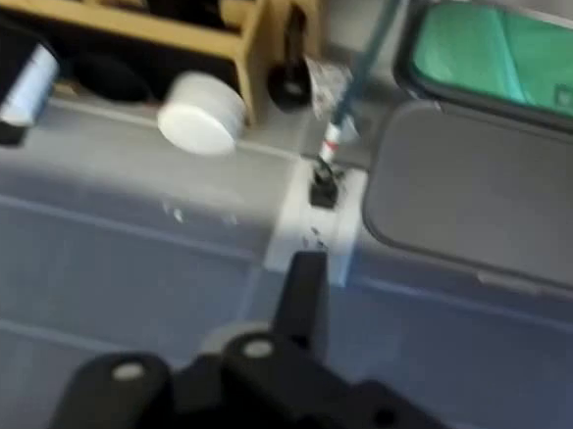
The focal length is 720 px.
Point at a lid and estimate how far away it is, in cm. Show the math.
Pixel: (523, 202)
Opposite edges: (509, 277), (547, 129)
Size in the image = sqrt((547 - 509)**2 + (277 - 129)**2) = 153 px
Real size ~ 11.4 cm
Distance = focal length * real size / size in the image = 720 * 11.4 / 153 = 53.6 cm
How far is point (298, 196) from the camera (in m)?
0.628
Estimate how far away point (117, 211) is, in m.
0.614
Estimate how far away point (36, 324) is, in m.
0.578
